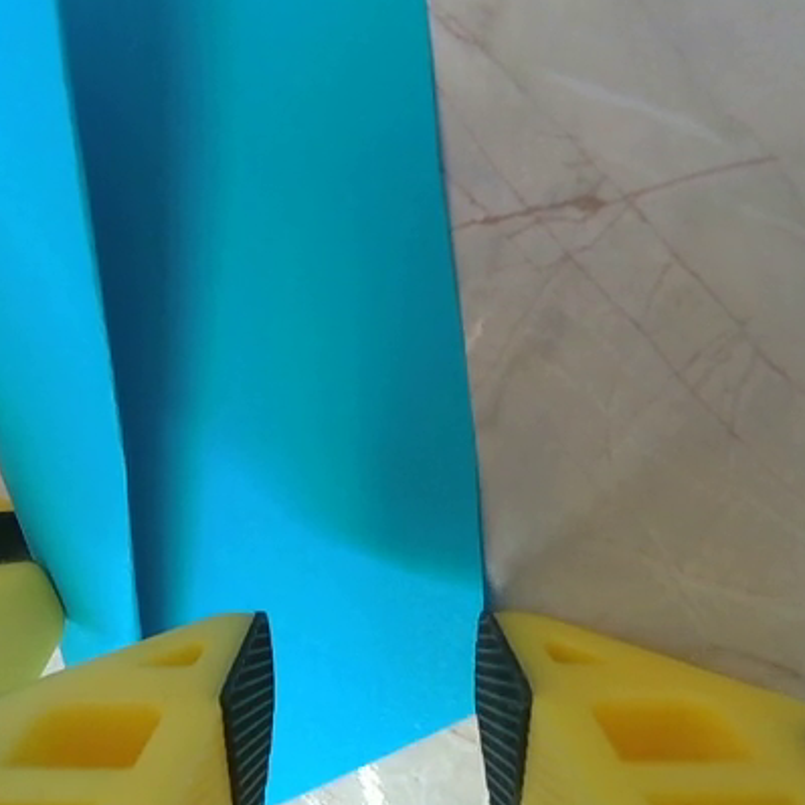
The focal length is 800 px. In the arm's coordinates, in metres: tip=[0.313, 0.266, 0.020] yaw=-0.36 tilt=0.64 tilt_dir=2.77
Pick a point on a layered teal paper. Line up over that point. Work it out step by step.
Layered teal paper: at (160, 77)
Where the gripper would land: (414, 608)
Offset right in the picture ≈ -0.033 m
Offset up in the picture ≈ 0.061 m
Picture right, in the arm's axes = (cos(yaw), sin(yaw)) = (cos(-0.36), sin(-0.36)) = (0.936, -0.352)
Picture up, in the arm's axes = (-sin(yaw), cos(yaw)) = (0.352, 0.936)
Move = offset right × picture right + offset up × picture up = -0.033 × (0.936, -0.352) + 0.061 × (0.352, 0.936) = (-0.009, 0.069) m
Target = tip + move = (0.313, 0.266) + (-0.009, 0.069) = (0.304, 0.335) m
Length of the move = √((-0.009)² + 0.069²) = 0.070 m
Lined up to begin with (within 0.02 m)? 0.070 ≥ 0.02, so no
